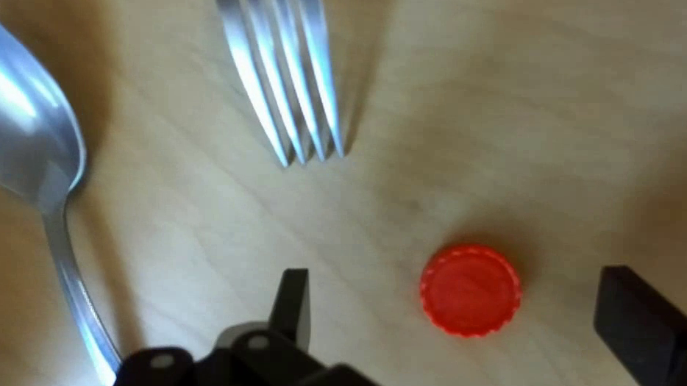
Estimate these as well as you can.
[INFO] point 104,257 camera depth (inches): 7.6
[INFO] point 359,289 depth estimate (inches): 7.1
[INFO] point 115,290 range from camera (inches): 7.7
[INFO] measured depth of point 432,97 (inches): 6.4
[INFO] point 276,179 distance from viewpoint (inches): 7.0
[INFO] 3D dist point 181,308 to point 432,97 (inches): 4.5
